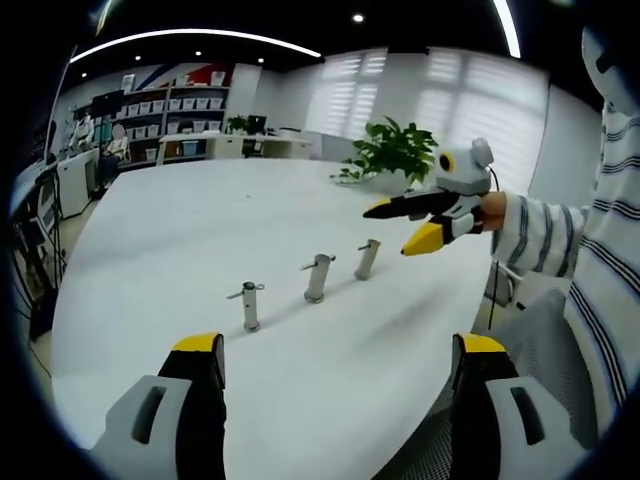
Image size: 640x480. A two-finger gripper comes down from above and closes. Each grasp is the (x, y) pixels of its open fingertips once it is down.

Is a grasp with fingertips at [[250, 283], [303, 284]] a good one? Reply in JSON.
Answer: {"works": false, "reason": "finger_hits_object"}

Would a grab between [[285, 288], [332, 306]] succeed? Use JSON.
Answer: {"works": false, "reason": "slips"}

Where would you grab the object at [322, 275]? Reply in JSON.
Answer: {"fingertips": [[295, 272], [338, 286]]}

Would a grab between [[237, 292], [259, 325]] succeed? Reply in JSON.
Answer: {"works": true}

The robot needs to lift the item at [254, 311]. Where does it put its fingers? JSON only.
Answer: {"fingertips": [[226, 313], [271, 305]]}

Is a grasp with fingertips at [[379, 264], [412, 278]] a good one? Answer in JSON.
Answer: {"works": false, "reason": "misses"}

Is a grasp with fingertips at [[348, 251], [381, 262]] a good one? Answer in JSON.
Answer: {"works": true}

